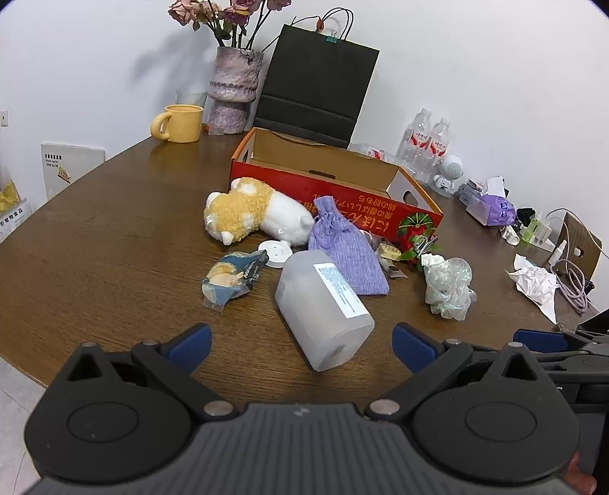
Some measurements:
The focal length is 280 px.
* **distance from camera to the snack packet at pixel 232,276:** 0.255 m
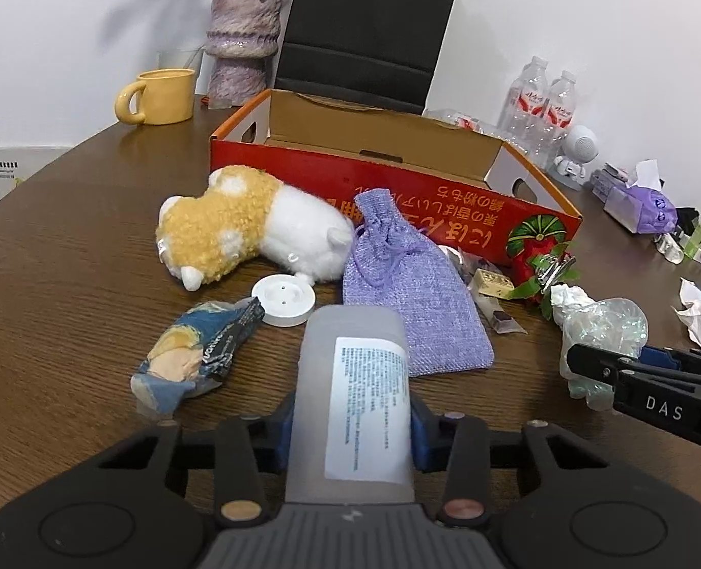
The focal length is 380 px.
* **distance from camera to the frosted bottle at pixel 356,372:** 0.124 m
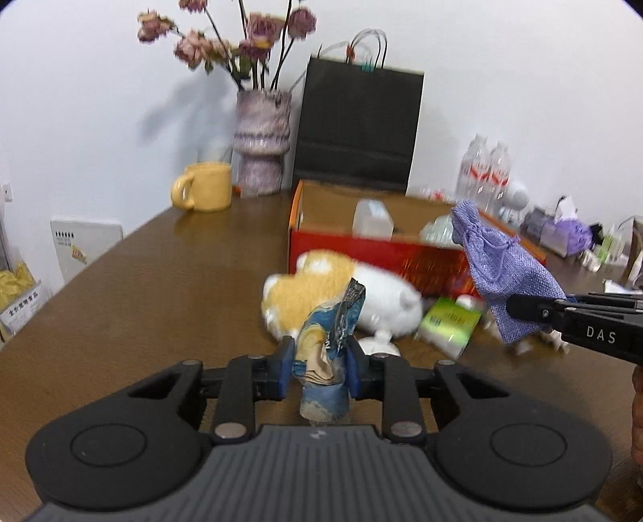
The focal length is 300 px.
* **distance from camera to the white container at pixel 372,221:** 0.381 m
